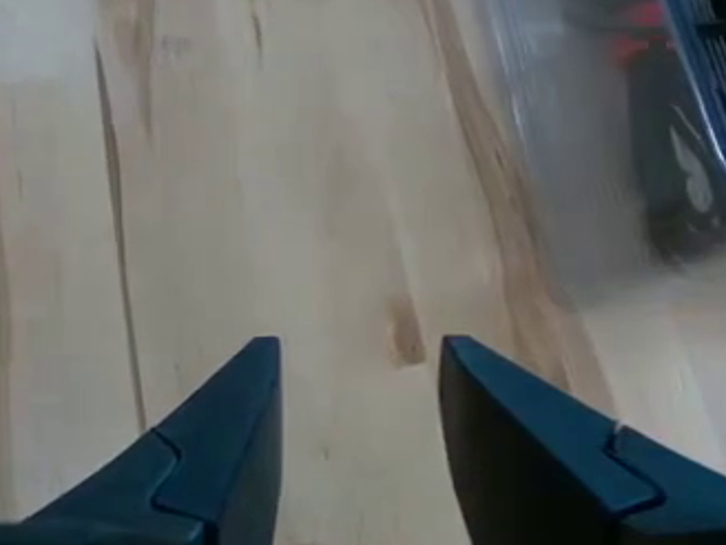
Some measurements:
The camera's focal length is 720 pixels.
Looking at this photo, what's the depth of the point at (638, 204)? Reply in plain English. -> In camera coordinates, the point at (638, 204) has a depth of 25.9 cm.
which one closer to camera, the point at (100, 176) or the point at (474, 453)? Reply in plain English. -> Out of the point at (100, 176) and the point at (474, 453), closest to the camera is the point at (474, 453).
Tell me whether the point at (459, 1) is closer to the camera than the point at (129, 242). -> No
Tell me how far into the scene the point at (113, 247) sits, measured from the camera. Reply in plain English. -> Relative to the camera, the point at (113, 247) sits at a depth of 21.3 cm.
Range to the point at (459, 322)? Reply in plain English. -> The depth of the point at (459, 322) is 23.0 cm.
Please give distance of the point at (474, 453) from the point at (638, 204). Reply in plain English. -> The distance of the point at (474, 453) from the point at (638, 204) is about 19.2 cm.
